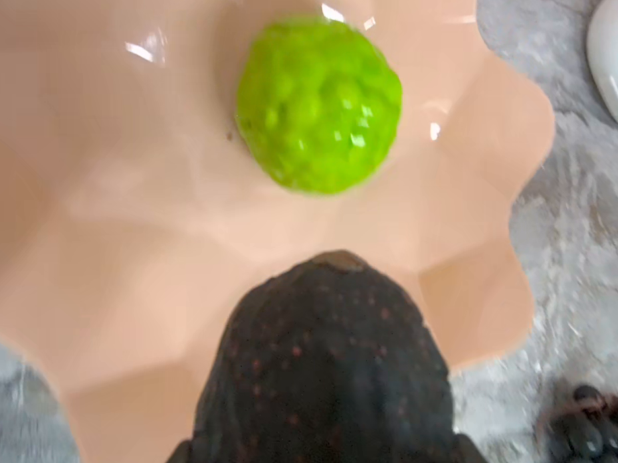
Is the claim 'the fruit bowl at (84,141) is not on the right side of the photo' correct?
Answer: Yes
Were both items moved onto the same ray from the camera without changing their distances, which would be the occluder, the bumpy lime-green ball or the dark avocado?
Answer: The dark avocado
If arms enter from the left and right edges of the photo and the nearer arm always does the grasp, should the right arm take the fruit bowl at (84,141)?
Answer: No
